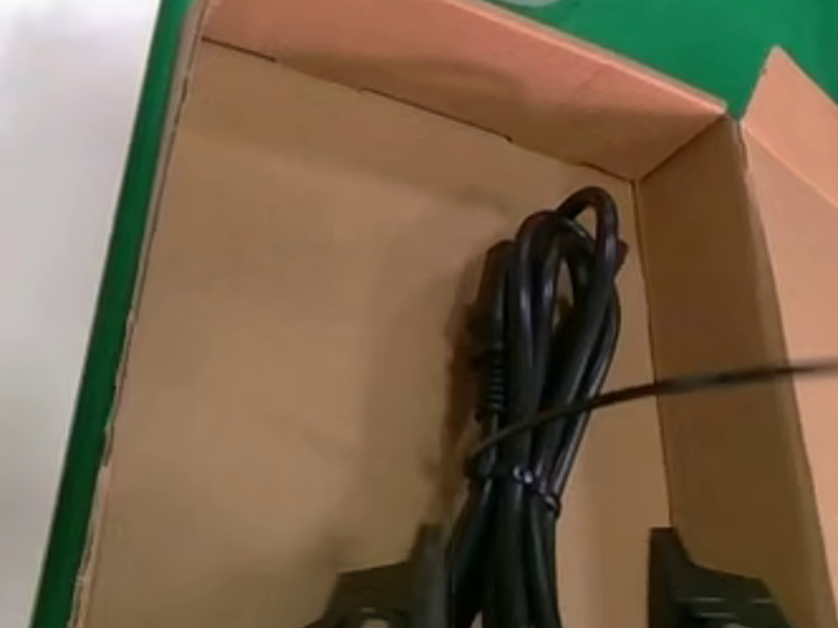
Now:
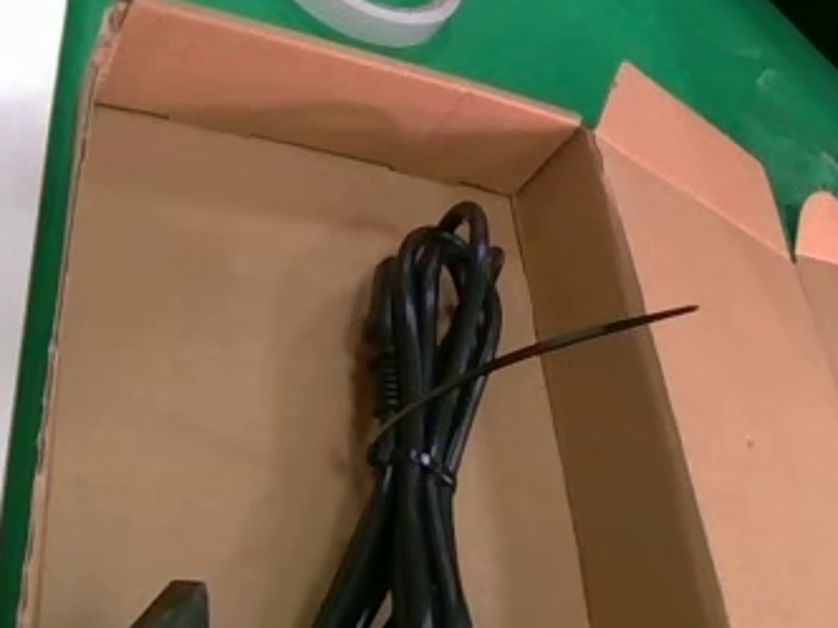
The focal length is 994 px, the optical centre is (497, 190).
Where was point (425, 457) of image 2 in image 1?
[529, 475]
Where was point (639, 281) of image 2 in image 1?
[777, 295]
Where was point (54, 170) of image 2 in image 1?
[149, 107]
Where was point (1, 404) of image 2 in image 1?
[69, 367]
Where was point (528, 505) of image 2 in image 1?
[628, 532]
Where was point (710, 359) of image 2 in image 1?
out of view
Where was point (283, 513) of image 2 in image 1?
[365, 518]
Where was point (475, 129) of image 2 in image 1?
[608, 107]
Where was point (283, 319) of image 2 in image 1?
[381, 297]
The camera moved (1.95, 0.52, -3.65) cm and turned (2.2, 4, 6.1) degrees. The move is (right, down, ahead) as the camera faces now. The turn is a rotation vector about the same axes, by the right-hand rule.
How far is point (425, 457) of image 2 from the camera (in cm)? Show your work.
In image 1: (529, 475)
Lens distortion: small
With the camera's turn undone = (529, 475) rotated by (-2.2, -4, -6.1) degrees = (492, 515)
Shift in x = 492 - 425 = 67 px
Pixels from centre = 492 - 497 = -5 px
Depth = (focal length · move right - pixels from centre · move ahead) / shift = (994 · 1.95 - (-5) · (-3.65)) / 67 = (1938.3 - 18.25) / 67 = 1920.05 / 67 = 28.7 cm
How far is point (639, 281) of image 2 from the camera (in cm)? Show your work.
In image 1: (777, 295)
Lens distortion: small
With the camera's turn undone = (777, 295) rotated by (-2.2, -4, -6.1) degrees = (716, 305)
Shift in x = 716 - 639 = 77 px
Pixels from centre = 716 - 497 = 219 px
Depth = (focal length · move right - pixels from centre · move ahead) / shift = (994 · 1.95 - 219 · (-3.65)) / 77 = (1938.3 - (-799.35)) / 77 = 2737.65 / 77 = 35.6 cm
